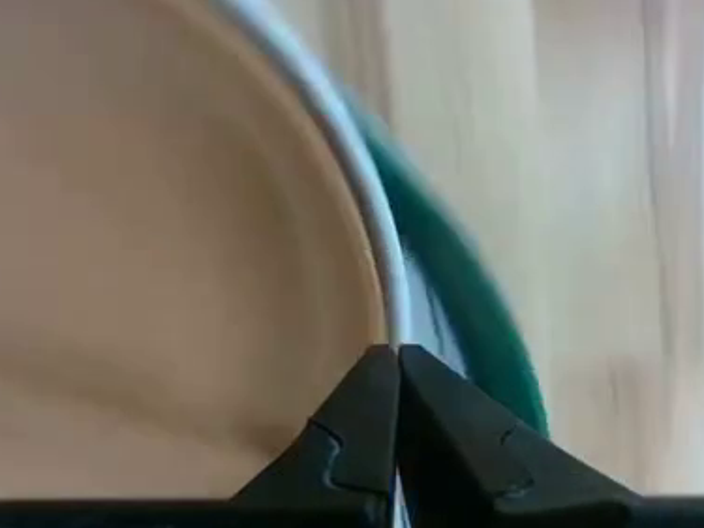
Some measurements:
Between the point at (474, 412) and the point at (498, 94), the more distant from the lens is the point at (498, 94).
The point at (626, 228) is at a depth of 0.195 m.
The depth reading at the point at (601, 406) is 0.202 m.
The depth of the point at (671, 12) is 0.186 m.
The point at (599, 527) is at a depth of 0.038 m.
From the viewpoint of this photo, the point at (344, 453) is 0.067 m away.
